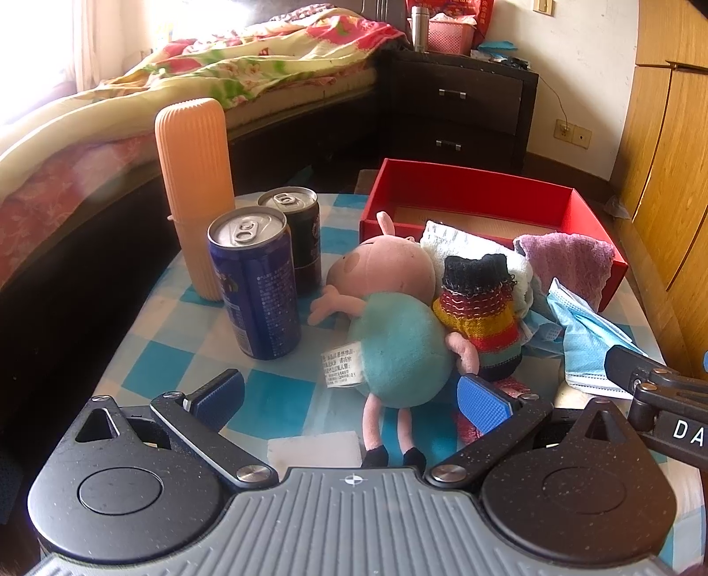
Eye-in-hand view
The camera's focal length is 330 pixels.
**Question:** Please report the distance between the lens and the floral quilt at pixel [248, 67].
**Answer:** ~56.2 cm.

**Question:** Please report the distance between the lens and pixel [332, 94].
**Answer:** ~78.5 cm.

**Question:** Please report the distance between the lens and pixel [467, 159].
**Answer:** ~102.7 cm.

**Question:** Please report the distance between the lens and pixel [562, 97].
**Answer:** ~97.3 cm.

**Question:** Please report the distance between the lens and pixel [357, 316].
**Answer:** ~21.2 cm.

**Question:** Please report the distance between the lens and pixel [195, 113].
**Answer:** ~19.3 cm.

